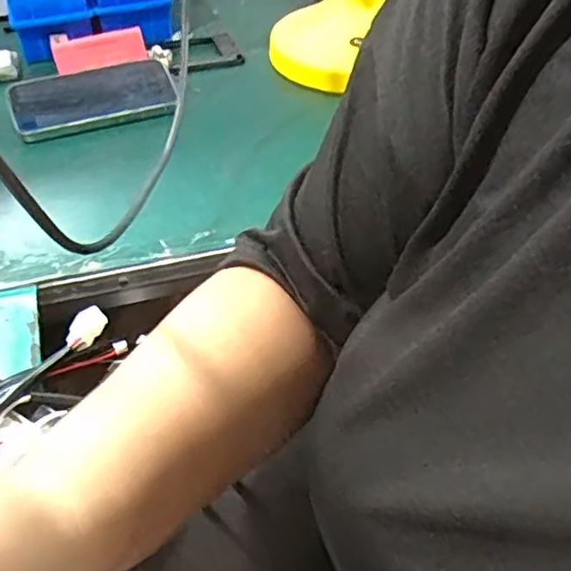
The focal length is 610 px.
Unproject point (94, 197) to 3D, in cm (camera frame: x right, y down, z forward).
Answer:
(-17.6, -8.1, 54.6)

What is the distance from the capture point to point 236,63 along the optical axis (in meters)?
0.728

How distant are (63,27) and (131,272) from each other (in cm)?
43.2

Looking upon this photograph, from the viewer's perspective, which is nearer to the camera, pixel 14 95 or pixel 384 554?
pixel 384 554

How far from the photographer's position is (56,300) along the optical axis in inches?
17.63

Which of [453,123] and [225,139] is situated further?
[225,139]

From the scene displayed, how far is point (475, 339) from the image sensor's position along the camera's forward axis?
213mm

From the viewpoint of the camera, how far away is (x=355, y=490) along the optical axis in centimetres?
25.3

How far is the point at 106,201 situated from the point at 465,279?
40.1 cm

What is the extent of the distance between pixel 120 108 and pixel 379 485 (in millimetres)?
538

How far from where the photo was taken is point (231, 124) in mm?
605

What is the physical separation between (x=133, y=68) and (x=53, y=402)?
43.8 cm

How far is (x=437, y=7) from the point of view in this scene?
238mm

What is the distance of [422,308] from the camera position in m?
0.242

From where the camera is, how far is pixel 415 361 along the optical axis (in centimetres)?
23.3

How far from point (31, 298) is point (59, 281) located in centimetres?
2.6

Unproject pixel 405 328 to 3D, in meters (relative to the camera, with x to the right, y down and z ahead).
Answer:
(0.047, 0.017, 0.246)

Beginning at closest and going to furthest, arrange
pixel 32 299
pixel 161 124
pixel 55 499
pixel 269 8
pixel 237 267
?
pixel 55 499 < pixel 237 267 < pixel 32 299 < pixel 161 124 < pixel 269 8

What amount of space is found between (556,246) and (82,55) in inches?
23.80

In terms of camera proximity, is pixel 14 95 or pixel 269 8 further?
pixel 269 8

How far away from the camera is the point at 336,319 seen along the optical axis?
0.309 meters

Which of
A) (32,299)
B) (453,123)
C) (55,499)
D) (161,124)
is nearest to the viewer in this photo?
(55,499)

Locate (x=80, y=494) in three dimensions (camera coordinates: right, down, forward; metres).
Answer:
(-0.067, 0.069, 0.190)
